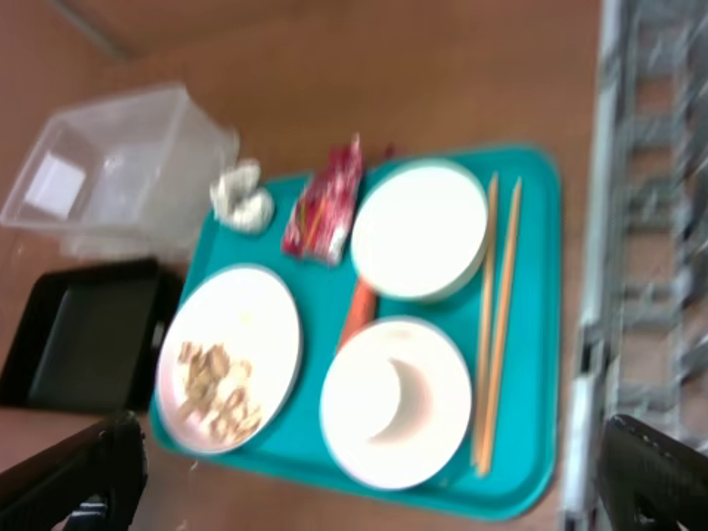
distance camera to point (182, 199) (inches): 22.5
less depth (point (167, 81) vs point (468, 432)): point (468, 432)
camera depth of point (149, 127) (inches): 26.7
